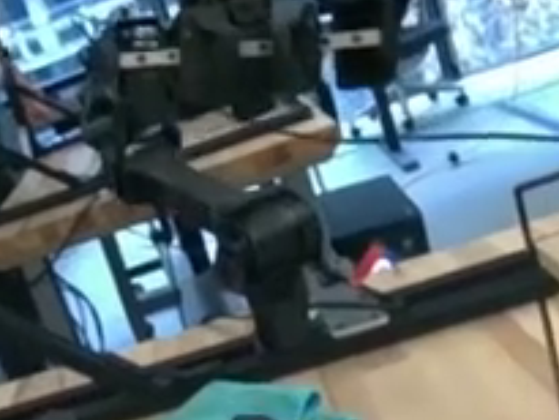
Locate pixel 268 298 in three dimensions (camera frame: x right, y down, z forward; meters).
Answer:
(-0.012, 0.079, 0.796)

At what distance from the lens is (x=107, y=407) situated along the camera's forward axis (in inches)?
31.57

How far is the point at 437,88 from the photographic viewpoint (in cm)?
473.0

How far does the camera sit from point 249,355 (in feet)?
2.699

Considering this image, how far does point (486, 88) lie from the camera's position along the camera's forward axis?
472.6cm

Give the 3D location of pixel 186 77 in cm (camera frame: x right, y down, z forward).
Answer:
(-6.3, -8.6, 59.5)

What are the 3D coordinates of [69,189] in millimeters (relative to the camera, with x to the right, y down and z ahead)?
(-472, -48, 1964)

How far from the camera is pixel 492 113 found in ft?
15.379

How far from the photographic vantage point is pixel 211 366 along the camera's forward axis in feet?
2.660

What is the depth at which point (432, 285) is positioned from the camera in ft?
2.861

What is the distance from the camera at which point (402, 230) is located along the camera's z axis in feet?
7.663

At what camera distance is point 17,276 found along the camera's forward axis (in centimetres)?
183.4
